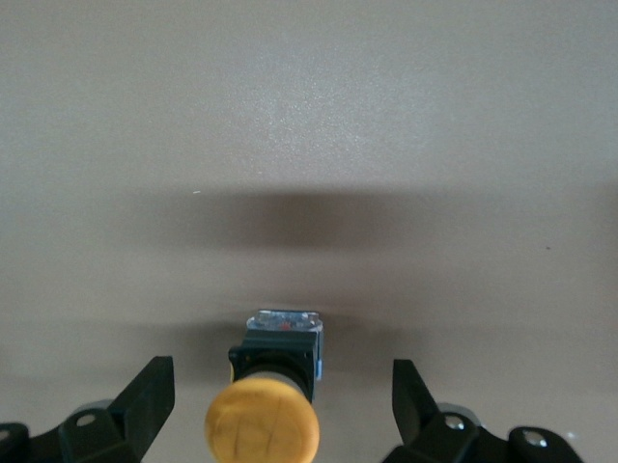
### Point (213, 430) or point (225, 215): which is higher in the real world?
point (213, 430)

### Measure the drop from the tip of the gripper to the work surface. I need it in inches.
1.4

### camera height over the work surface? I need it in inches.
7.3

